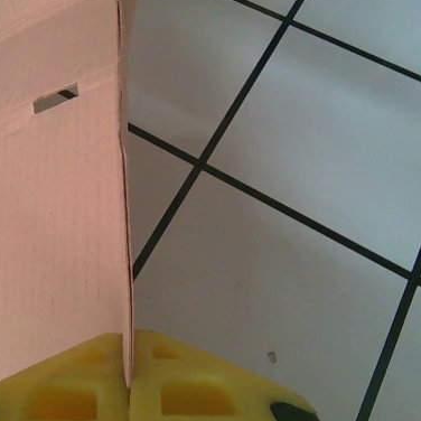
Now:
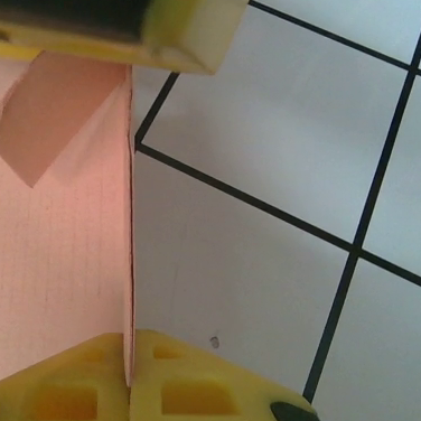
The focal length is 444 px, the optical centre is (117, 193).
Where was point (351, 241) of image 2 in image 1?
[409, 269]
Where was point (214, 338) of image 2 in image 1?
[271, 353]
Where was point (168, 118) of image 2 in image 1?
[228, 140]
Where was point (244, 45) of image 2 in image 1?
[303, 72]
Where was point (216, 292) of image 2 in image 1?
[273, 310]
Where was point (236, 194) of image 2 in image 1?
[294, 216]
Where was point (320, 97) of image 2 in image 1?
[378, 125]
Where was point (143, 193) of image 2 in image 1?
[203, 211]
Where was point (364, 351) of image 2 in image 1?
out of view
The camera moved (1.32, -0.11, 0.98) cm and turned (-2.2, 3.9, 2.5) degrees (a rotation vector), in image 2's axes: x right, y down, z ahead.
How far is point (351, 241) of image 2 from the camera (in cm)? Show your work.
Match in image 1: (409, 269)
Lens distortion: too large to triangulate
Depth ~ 17.9 cm
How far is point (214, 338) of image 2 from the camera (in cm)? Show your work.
Match in image 1: (271, 353)
Lens distortion: small
Corrected for the turn = (271, 353) rotated by (2.2, -3.9, -2.5) degrees = (242, 325)
Parallax in x = 242 - 214 = 28 px
Pixels from centre = 242 - 117 = 125 px
Depth = (focal length * move right - pixels from centre * move ahead) / parallax = (444 * 1.32 - 125 * 0.98) / 28 = (586.08 - 122.5) / 28 = 463.58 / 28 = 16.6 cm
